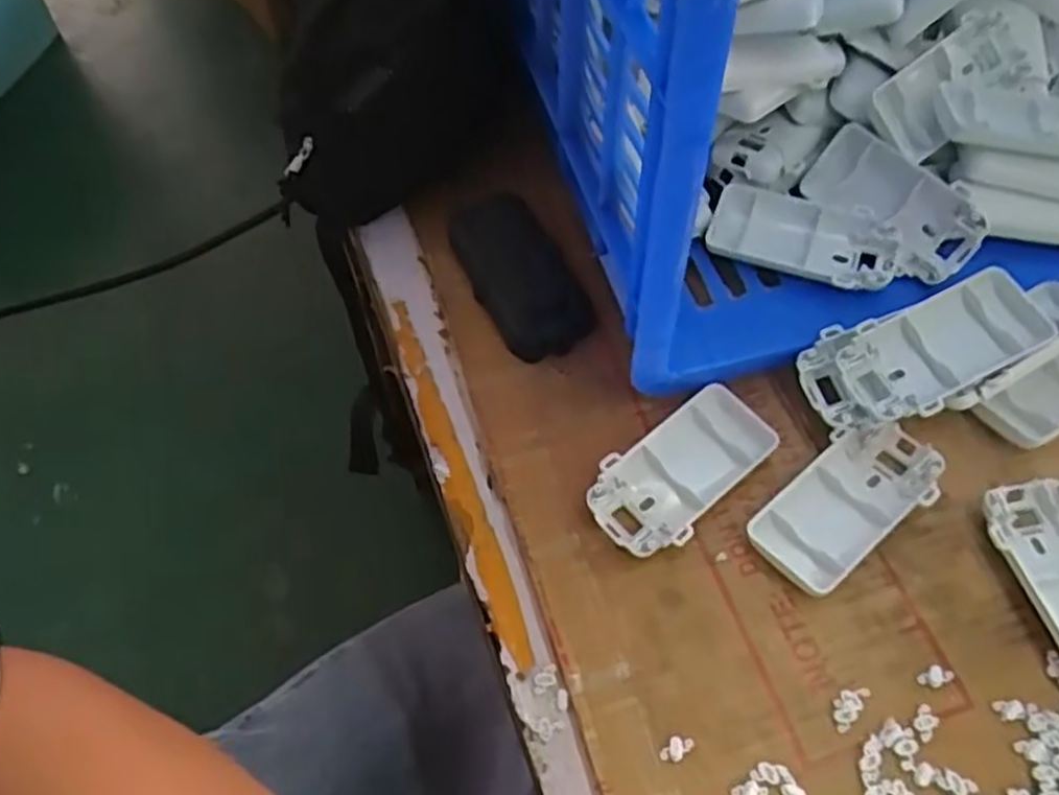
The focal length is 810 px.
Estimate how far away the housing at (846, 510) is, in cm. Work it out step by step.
Opposite edges: (782, 574), (930, 445)
True size ≈ 9.4 cm
Size in pixels = √((930 - 782)² + (574 - 445)²) = 196 px
Distance = focal length · true size / size in pixels = 810 · 9.4 / 196 = 38.8 cm
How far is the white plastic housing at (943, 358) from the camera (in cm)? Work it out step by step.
Opposite edges: (806, 397), (1040, 310)
True size ≈ 12.2 cm
Size in pixels = √((1040 - 806)² + (397 - 310)²) = 250 px
Distance = focal length · true size / size in pixels = 810 · 12.2 / 250 = 39.5 cm
